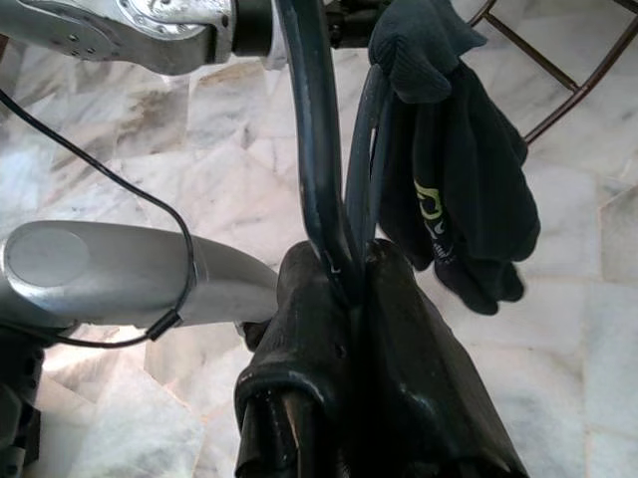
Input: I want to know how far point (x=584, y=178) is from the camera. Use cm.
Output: 89.6 cm.
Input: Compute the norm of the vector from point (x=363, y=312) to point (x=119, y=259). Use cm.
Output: 30.8 cm.
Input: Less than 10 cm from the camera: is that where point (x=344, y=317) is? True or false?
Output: True.
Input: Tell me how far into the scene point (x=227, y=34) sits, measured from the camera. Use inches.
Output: 10.0 in.
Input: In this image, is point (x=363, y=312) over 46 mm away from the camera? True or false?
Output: True.
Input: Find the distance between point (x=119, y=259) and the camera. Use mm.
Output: 326 mm.
